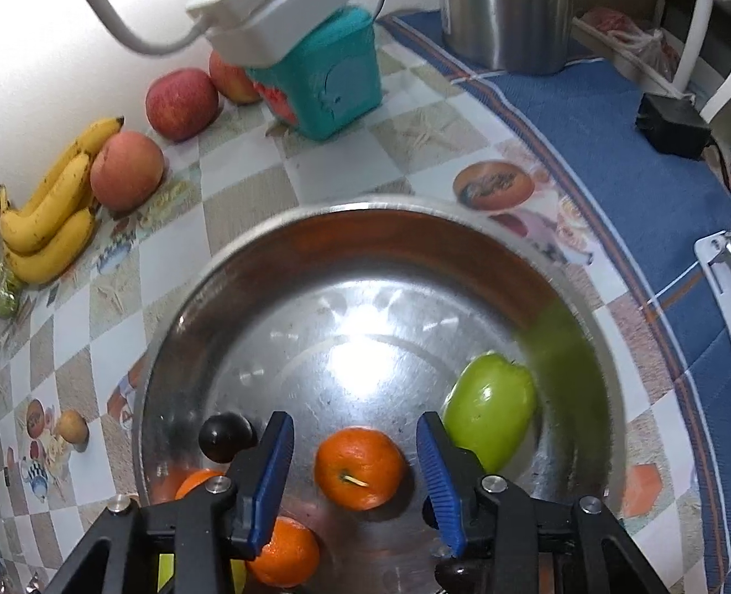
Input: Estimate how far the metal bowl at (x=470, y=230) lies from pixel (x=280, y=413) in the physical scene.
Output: From pixel (x=280, y=413) to the metal bowl at (x=470, y=230) it is 11.1 centimetres.
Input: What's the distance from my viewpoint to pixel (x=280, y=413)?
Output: From the lens, pixel (x=280, y=413) is about 11.2 centimetres away.
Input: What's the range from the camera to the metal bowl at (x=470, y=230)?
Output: In camera coordinates, the metal bowl at (x=470, y=230) has a depth of 14.7 centimetres.
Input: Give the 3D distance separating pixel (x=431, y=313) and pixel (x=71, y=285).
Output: distance from pixel (x=431, y=313) to pixel (x=71, y=285) is roughly 32.5 centimetres
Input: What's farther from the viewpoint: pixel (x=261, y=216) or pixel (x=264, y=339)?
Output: From the camera's viewpoint, the farther of pixel (x=261, y=216) and pixel (x=264, y=339) is pixel (x=261, y=216).
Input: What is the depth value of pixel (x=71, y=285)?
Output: Along the camera's viewing axis, pixel (x=71, y=285) is 23.7 centimetres out.
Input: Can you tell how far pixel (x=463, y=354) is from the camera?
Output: The camera depth at pixel (x=463, y=354) is 15.8 centimetres.
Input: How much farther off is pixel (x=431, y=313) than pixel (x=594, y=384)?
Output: In this image, pixel (x=431, y=313) is behind pixel (x=594, y=384) by roughly 5.2 centimetres.
